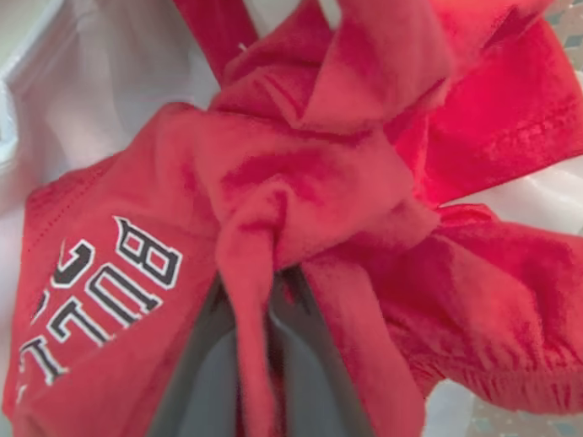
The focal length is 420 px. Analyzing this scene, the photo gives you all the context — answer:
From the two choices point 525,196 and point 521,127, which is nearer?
point 521,127

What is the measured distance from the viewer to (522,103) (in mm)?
169

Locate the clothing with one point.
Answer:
(298, 176)

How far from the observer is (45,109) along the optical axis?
0.425ft

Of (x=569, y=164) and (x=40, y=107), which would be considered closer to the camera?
(x=40, y=107)

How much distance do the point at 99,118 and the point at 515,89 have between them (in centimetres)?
16.2

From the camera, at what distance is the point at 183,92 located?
18.7 cm

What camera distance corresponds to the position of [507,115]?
0.171 metres

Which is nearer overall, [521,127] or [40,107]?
[40,107]

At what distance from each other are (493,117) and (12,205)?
0.182m

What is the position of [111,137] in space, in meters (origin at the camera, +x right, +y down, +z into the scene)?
(-0.073, -0.033, 0.163)

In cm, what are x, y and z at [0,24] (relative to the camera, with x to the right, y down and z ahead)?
(-8.1, -5.5, 10.7)

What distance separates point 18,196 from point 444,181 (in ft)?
0.541

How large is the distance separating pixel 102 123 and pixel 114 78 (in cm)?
1.8

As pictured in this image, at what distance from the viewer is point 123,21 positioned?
0.146 m

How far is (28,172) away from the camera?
12.8 cm

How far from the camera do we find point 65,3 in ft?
0.409

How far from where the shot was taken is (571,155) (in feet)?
0.553
